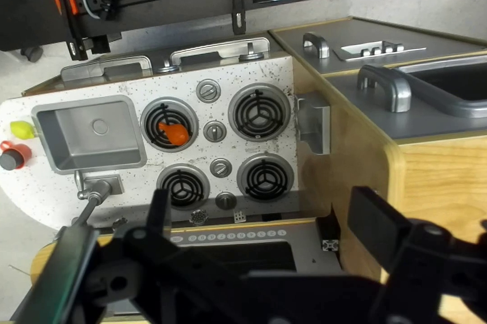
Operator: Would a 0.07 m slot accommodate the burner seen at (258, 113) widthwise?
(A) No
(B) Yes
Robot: A
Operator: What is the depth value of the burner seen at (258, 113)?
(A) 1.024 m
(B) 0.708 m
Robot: B
